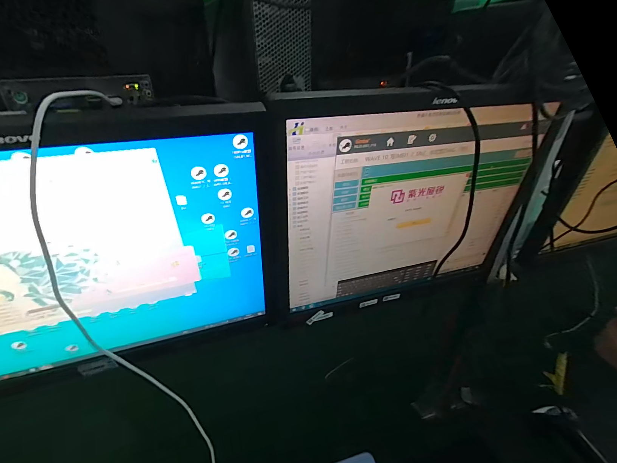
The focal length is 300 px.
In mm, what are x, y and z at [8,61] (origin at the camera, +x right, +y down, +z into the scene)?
(-333, -188, 334)

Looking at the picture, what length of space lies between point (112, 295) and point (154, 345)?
10.4 centimetres

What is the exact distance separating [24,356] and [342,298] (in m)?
0.393

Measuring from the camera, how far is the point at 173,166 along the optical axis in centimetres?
26.3

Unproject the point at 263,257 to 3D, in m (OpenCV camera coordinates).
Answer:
(-0.055, 0.032, 0.368)

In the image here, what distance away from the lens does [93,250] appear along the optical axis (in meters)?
0.287

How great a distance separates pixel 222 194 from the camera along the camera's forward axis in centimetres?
29.5

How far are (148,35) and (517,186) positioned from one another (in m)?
0.547

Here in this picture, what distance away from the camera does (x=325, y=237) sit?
1.234 feet

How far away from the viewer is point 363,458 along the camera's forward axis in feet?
1.414

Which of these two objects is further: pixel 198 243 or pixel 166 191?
pixel 198 243

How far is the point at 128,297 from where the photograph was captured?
0.339 meters

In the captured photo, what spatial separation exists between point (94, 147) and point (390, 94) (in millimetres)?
260

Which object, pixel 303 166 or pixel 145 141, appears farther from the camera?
pixel 303 166

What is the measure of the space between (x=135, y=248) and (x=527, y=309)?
0.706 m

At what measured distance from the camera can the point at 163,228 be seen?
299 millimetres

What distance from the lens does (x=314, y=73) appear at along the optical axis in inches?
21.71

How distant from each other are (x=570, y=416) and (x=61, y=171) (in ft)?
2.950

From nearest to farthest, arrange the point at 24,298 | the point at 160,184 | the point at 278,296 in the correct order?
the point at 160,184 < the point at 24,298 < the point at 278,296

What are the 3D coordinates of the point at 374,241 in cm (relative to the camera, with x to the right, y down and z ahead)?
(8.9, 1.4, 40.6)

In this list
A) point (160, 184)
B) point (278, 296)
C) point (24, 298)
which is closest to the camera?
point (160, 184)

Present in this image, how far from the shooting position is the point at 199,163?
26.8cm

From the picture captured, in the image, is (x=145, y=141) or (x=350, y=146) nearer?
(x=145, y=141)
